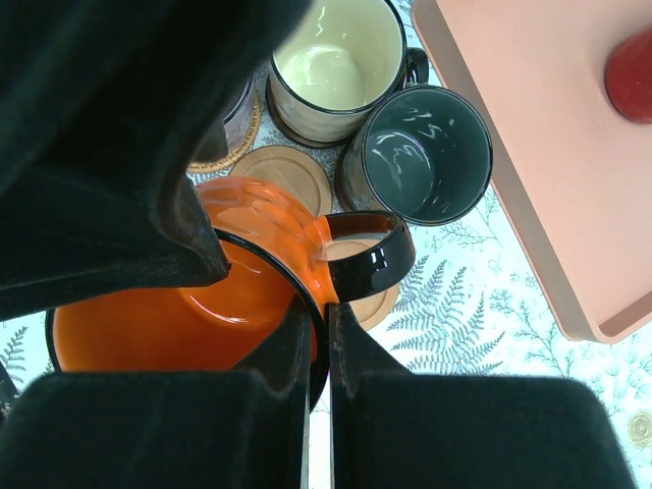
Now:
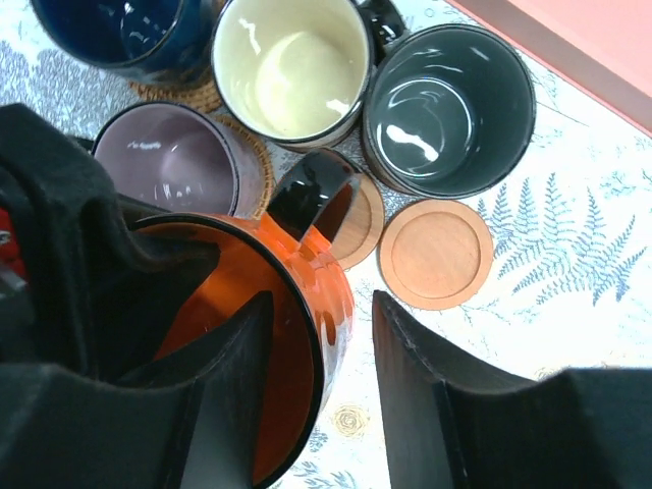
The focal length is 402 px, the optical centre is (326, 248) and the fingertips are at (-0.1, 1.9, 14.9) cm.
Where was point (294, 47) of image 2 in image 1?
[332, 55]
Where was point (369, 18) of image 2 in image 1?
[406, 59]
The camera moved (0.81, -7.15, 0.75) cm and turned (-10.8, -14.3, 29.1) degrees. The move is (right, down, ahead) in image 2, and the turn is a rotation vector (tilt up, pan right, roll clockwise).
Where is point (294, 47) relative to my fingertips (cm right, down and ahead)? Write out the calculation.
Match in image 1: (332, 55)
Lens distortion: small
With the camera's turn undone = (332, 55) rotated by (10.8, 14.3, -29.1) degrees = (308, -48)
Parallax in y = -48 − 47 = -95 px
Pixels from centre = -48 − 248 = -296 px
Depth = (focal length × move down − pixels from centre × move ahead) / parallax = (402 × (-7.15) − (-296) × 0.75) / (-95) = (-2874.3 − (-222)) / (-95) = -2652.3 / (-95) = 27.9 cm
Right of the camera ≈ -2.2 cm
Down from the camera ≈ -14.1 cm
Offset = (right, down, depth) − fingertips = (-2.2, -14.1, 27.9) − (-0.1, 1.9, 14.9) = (-2.1, -16.0, 13.0) cm
If I closed now, would that point be between the fingertips? no
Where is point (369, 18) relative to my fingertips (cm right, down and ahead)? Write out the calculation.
Match in image 1: (406, 59)
Lens distortion: small
With the camera's turn undone = (406, 59) rotated by (10.8, 14.3, -29.1) degrees = (384, -102)
Parallax in y = -102 − 18 = -120 px
Pixels from centre = -102 − 248 = -350 px
Depth = (focal length × move down − pixels from centre × move ahead) / parallax = (402 × (-7.15) − (-350) × 0.75) / (-120) = (-2874.3 − (-262.5)) / (-120) = -2611.8 / (-120) = 21.8 cm
Right of the camera = (x − centre x) × depth / focal length = (369 − 326) × 21.8 / 402 = 2.3 cm
Down from the camera = (y − centre y) × depth / focal length = (18 − 248) × 21.8 / 402 = -12.5 cm
Offset = (right, down, depth) − fingertips = (2.3, -12.5, 21.8) − (-0.1, 1.9, 14.9) = (2.4, -14.4, 6.9) cm
If I closed now, would that point be between the fingertips? no
